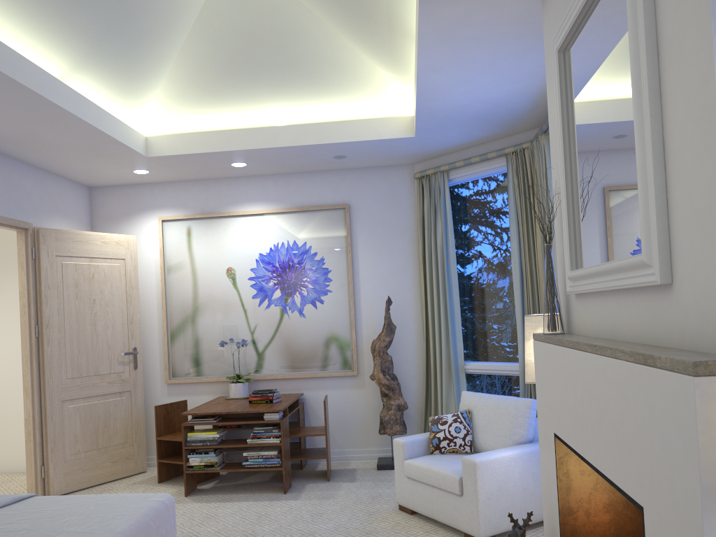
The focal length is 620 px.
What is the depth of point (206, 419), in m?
4.556
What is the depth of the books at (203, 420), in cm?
455.3
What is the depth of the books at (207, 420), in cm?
455.3
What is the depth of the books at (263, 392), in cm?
484.4
